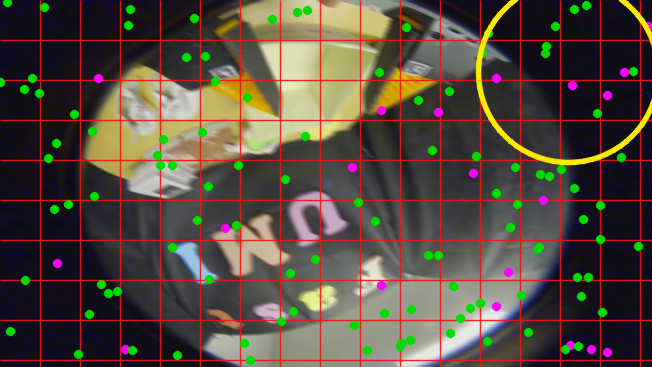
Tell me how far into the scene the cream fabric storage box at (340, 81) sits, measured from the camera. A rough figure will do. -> 29 centimeters
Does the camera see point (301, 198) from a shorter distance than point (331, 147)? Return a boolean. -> True
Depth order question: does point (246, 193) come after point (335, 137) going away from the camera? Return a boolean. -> False
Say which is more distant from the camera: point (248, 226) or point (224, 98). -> Point (248, 226)
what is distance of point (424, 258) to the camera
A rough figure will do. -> 84 centimeters
